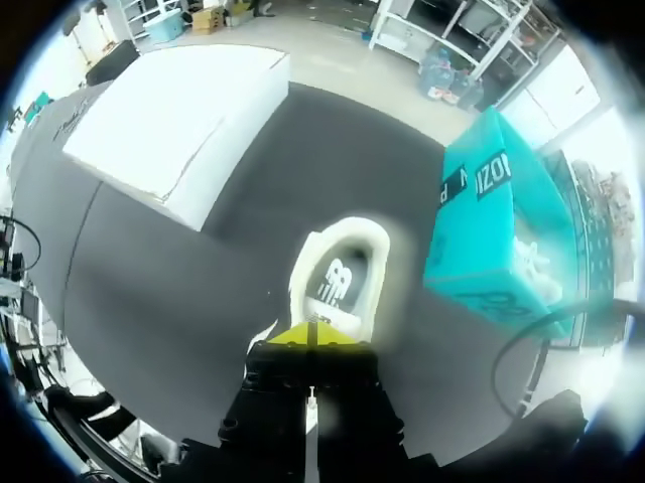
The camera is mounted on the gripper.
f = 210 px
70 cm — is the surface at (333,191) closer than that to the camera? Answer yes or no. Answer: yes
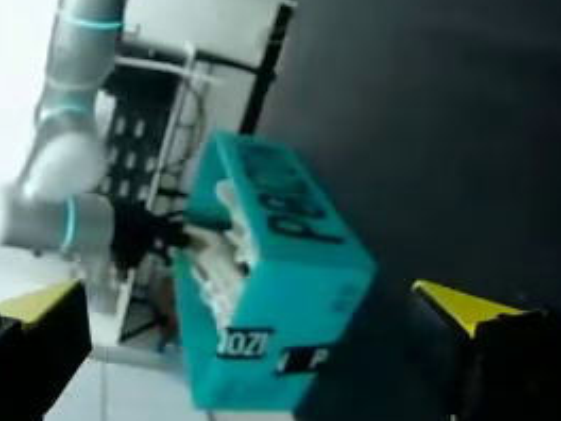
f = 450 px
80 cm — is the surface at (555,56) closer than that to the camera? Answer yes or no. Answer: yes
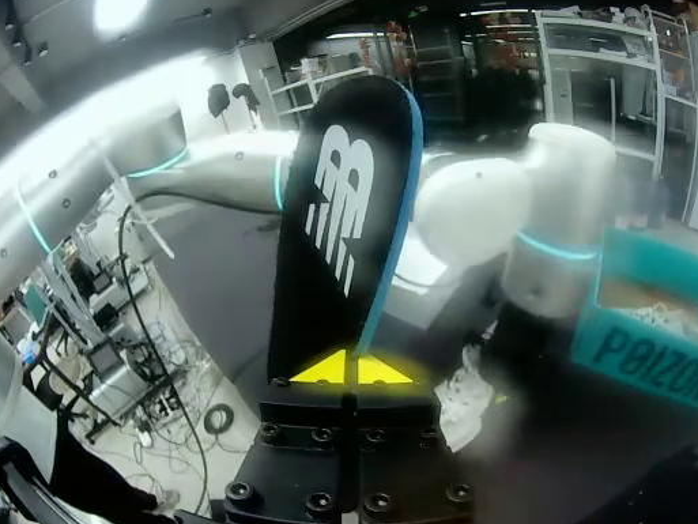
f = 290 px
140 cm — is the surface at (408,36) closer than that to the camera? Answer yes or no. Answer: no
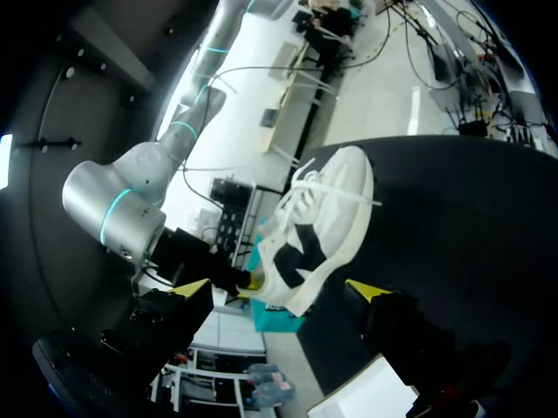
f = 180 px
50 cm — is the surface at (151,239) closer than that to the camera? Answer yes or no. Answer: yes
